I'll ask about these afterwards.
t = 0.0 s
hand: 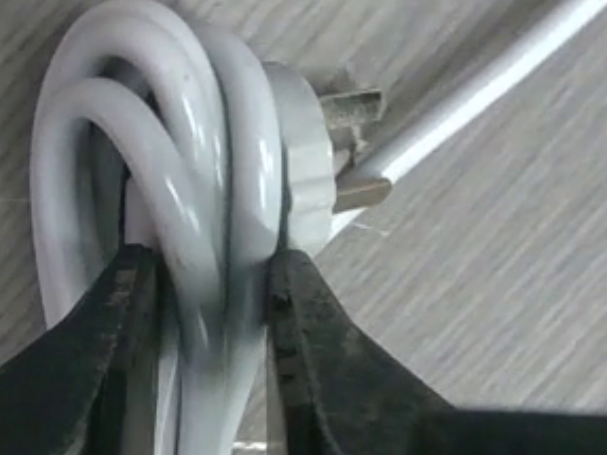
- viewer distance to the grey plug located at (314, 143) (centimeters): 14.3
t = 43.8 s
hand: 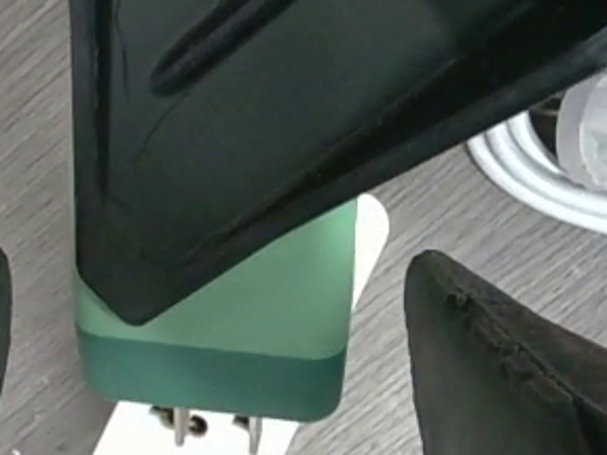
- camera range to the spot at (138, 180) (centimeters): 11.1
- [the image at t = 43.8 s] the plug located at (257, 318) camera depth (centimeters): 12.6
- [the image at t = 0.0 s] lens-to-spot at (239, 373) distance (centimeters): 13.9
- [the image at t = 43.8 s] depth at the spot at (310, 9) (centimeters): 9.6
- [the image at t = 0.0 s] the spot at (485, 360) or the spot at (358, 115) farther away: spot at (485, 360)
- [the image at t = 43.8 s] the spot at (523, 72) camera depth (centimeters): 8.9
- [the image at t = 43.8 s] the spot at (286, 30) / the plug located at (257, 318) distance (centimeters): 4.4
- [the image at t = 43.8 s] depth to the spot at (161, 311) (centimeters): 12.3
